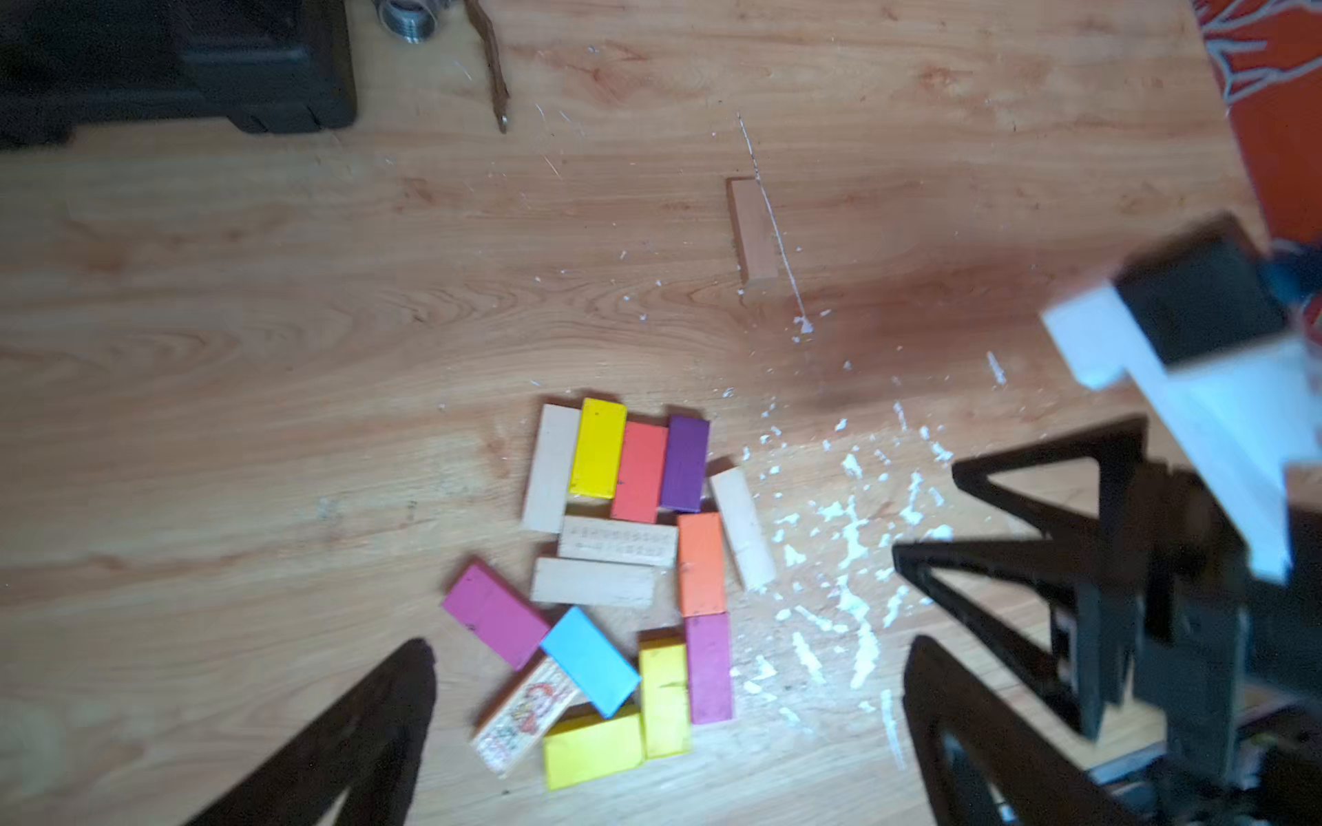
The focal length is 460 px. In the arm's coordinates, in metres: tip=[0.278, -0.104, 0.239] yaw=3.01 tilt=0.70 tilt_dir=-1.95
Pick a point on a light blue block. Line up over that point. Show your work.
Light blue block: pixel (580, 649)
Going straight down, the gripper lands at: (604, 554)
Error right in the picture ≈ -0.013 m
Error up in the picture ≈ -0.052 m
Picture right, in the arm's axes = (cos(yaw), sin(yaw)) = (cos(3.01), sin(3.01)) = (-0.991, 0.131)
Picture up, in the arm's axes = (-sin(yaw), cos(yaw)) = (-0.131, -0.991)
Move = error right * picture right + error up * picture up = -0.013 * (-0.991, 0.131) + (-0.052) * (-0.131, -0.991) = (0.020, 0.050) m
Goal = tip + move = (0.278, -0.104) + (0.020, 0.050) = (0.298, -0.054) m
Distance to move = sqrt(0.020^2 + 0.050^2) = 0.054 m
Lined up before moving (within 0.02 m)? 0.054 >= 0.02, so no
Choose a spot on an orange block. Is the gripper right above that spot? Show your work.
Orange block: pixel (699, 526)
Going straight down, the gripper lands at: (604, 554)
Error right in the picture ≈ 0.063 m
Error up in the picture ≈ 0.015 m
Picture right, in the arm's axes = (cos(yaw), sin(yaw)) = (cos(3.01), sin(3.01)) = (-0.991, 0.131)
Picture up, in the arm's axes = (-sin(yaw), cos(yaw)) = (-0.131, -0.991)
Move = error right * picture right + error up * picture up = 0.063 * (-0.991, 0.131) + 0.015 * (-0.131, -0.991) = (-0.064, -0.007) m
Goal = tip + move = (0.278, -0.104) + (-0.064, -0.007) = (0.214, -0.111) m
Distance to move = sqrt((-0.064)^2 + (-0.007)^2) = 0.064 m
Lined up (within 0.02 m)? 0.064 >= 0.02, so no
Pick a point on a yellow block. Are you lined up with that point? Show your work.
Yellow block: pixel (594, 477)
Going straight down, the gripper lands at: (604, 554)
Error right in the picture ≈ -0.008 m
Error up in the picture ≈ 0.046 m
Picture right, in the arm's axes = (cos(yaw), sin(yaw)) = (cos(3.01), sin(3.01)) = (-0.991, 0.131)
Picture up, in the arm's axes = (-sin(yaw), cos(yaw)) = (-0.131, -0.991)
Move = error right * picture right + error up * picture up = -0.008 * (-0.991, 0.131) + 0.046 * (-0.131, -0.991) = (0.002, -0.047) m
Goal = tip + move = (0.278, -0.104) + (0.002, -0.047) = (0.280, -0.151) m
Distance to move = sqrt(0.002^2 + (-0.047)^2) = 0.047 m
Lined up (within 0.02 m)? 0.047 >= 0.02, so no
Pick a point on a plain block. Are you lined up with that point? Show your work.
Plain block: pixel (484, 604)
Going straight down, the gripper lands at: (604, 554)
Error right in the picture ≈ -0.072 m
Error up in the picture ≈ -0.026 m
Picture right, in the arm's axes = (cos(yaw), sin(yaw)) = (cos(3.01), sin(3.01)) = (-0.991, 0.131)
Picture up, in the arm's axes = (-sin(yaw), cos(yaw)) = (-0.131, -0.991)
Move = error right * picture right + error up * picture up = -0.072 * (-0.991, 0.131) + (-0.026) * (-0.131, -0.991) = (0.075, 0.016) m
Goal = tip + move = (0.278, -0.104) + (0.075, 0.016) = (0.353, -0.088) m
Distance to move = sqrt(0.075^2 + 0.016^2) = 0.077 m
Lined up (within 0.02 m)? 0.077 >= 0.02, so no
